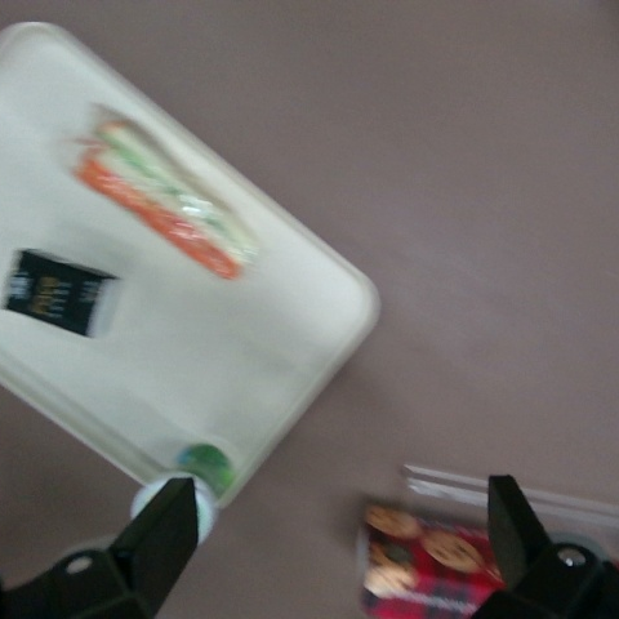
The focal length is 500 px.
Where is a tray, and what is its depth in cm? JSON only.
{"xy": [297, 374], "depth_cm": 44.4}
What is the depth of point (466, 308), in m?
0.450
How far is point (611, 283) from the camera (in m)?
0.456
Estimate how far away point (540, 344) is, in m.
0.457
